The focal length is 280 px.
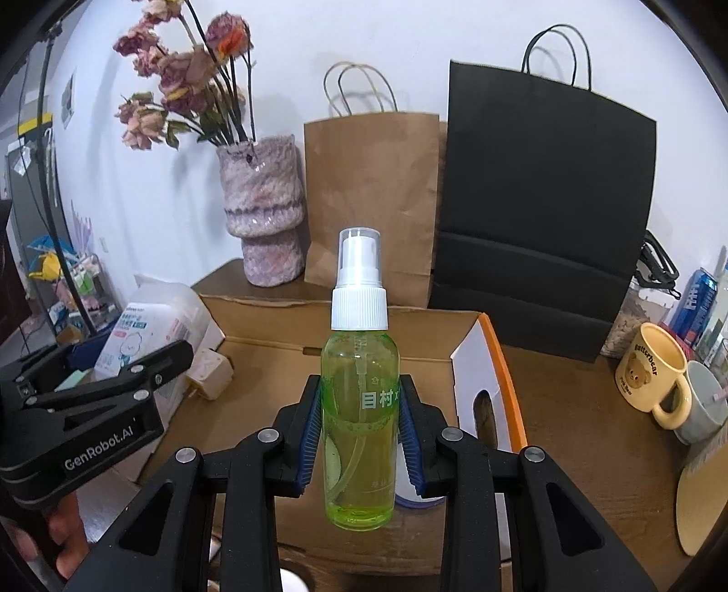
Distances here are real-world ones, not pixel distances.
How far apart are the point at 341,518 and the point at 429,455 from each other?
0.194 ft

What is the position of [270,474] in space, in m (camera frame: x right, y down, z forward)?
(-0.024, 0.044, 0.062)

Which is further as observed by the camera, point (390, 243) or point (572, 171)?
point (390, 243)

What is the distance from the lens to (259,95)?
0.36m

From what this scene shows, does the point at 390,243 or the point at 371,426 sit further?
the point at 390,243

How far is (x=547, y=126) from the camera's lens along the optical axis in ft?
0.61

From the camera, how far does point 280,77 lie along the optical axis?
0.33m

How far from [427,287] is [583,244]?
0.693 ft

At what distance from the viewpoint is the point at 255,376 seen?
28.3 centimetres

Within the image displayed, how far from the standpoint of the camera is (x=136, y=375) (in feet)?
0.32

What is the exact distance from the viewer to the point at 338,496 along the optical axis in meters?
0.10

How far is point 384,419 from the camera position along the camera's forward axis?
3.77 inches

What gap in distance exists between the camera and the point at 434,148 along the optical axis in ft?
0.96

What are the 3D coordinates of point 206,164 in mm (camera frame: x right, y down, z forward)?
(-337, -317, 486)

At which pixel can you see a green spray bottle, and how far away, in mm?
(360, 410), 94 mm

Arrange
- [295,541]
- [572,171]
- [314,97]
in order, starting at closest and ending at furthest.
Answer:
[295,541] → [572,171] → [314,97]

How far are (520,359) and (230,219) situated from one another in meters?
0.45

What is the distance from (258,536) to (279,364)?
10.67 inches

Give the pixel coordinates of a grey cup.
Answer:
(705, 410)

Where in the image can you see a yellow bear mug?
[655,374]
